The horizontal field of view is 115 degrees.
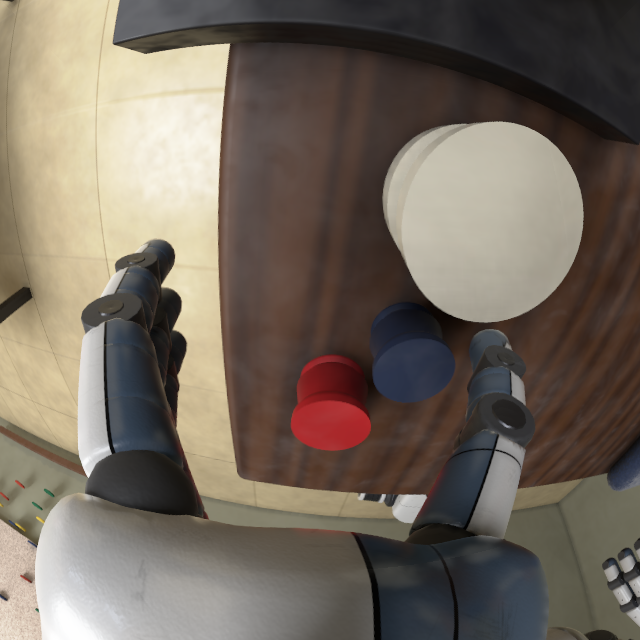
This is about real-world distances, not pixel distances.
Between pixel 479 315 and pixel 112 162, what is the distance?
1.196 metres

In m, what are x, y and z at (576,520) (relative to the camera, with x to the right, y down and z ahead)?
(2.219, 1.735, 1.734)

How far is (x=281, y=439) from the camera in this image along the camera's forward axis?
1.082 ft

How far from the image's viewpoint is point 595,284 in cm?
21.0

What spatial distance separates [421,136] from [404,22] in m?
0.066

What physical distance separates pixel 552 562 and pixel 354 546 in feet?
10.181

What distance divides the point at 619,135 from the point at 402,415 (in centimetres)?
30.6

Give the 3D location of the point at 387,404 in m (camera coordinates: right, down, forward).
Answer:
(0.064, 0.080, 0.292)

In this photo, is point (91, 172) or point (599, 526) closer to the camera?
point (91, 172)

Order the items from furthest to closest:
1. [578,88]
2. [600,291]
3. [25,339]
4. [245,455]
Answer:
[25,339], [245,455], [600,291], [578,88]

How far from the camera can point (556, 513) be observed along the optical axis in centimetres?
195.4

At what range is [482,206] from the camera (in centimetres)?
12.2

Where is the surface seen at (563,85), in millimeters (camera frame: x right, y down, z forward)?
(138, -132, 107)

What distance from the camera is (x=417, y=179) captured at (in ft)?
0.390

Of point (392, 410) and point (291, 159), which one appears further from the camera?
point (392, 410)

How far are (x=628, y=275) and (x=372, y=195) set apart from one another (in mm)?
262

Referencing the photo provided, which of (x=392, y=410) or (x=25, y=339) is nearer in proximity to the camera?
(x=392, y=410)

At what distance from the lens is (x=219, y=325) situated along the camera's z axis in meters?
1.181

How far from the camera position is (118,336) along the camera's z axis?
61mm

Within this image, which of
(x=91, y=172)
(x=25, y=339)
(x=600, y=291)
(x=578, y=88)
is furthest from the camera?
(x=25, y=339)

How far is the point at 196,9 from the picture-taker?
102 mm

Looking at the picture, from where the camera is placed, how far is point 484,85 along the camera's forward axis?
14.6 centimetres

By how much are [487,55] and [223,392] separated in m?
1.447
